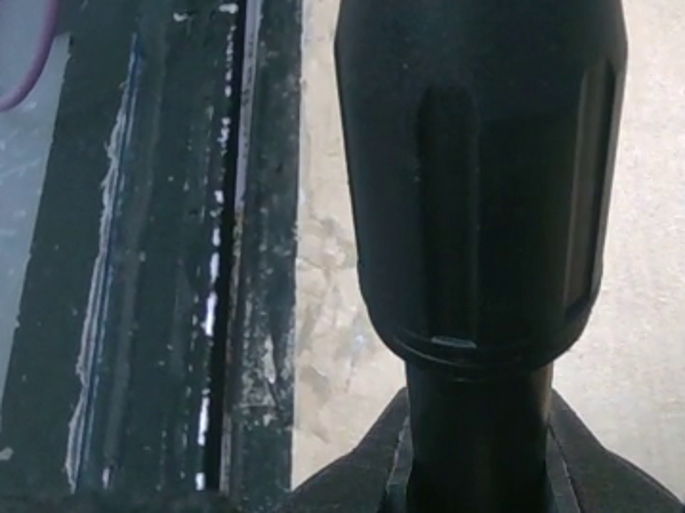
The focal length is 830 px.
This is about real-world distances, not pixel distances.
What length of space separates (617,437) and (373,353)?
0.10 meters

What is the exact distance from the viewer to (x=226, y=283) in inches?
14.91

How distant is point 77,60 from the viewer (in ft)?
1.58

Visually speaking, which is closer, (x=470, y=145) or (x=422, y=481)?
(x=470, y=145)

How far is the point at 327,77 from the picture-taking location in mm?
393

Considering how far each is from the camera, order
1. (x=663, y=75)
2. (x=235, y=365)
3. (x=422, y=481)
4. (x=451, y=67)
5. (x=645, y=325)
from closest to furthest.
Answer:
(x=451, y=67), (x=422, y=481), (x=645, y=325), (x=663, y=75), (x=235, y=365)

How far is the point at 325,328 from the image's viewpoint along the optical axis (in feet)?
1.13

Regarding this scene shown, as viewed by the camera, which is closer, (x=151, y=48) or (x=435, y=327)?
(x=435, y=327)

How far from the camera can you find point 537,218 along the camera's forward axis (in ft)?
0.23

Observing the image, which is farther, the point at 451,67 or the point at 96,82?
the point at 96,82

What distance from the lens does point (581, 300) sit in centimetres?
7.9

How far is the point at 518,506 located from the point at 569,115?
2.00 inches

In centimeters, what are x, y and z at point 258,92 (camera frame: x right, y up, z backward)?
(-3.9, 8.0, -41.4)

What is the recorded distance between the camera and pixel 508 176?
0.07m

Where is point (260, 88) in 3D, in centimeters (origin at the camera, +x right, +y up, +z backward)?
(-3.8, 8.2, -41.4)

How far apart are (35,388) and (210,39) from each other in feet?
0.61

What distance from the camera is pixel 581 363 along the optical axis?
0.923ft

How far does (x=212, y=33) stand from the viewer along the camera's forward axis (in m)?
0.44

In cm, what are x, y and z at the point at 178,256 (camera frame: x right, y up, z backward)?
(-7.2, 0.1, -39.4)

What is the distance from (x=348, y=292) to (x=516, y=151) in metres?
0.28

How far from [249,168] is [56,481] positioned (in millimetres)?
156

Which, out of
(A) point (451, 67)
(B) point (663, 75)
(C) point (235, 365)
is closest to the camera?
(A) point (451, 67)
